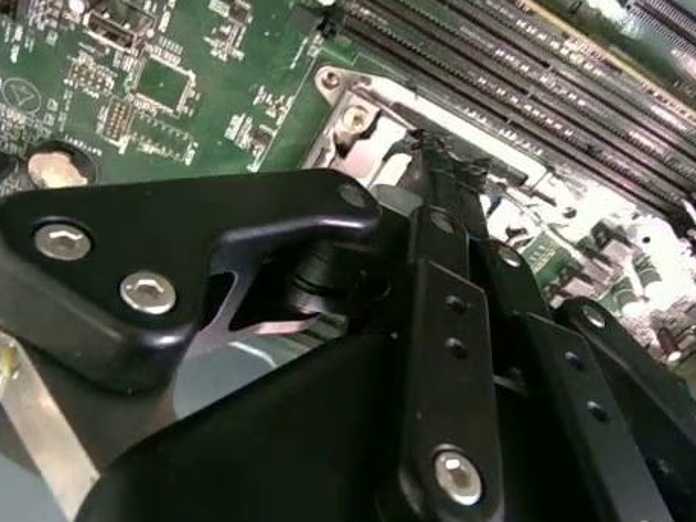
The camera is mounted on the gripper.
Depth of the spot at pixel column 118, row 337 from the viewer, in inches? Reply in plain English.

It's 2.7 inches away.

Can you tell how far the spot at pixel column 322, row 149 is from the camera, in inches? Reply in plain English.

7.7 inches.

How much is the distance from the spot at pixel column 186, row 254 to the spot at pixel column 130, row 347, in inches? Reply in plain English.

0.7 inches

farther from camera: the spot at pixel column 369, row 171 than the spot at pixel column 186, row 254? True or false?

true

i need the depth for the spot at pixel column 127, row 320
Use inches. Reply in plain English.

2.8 inches.

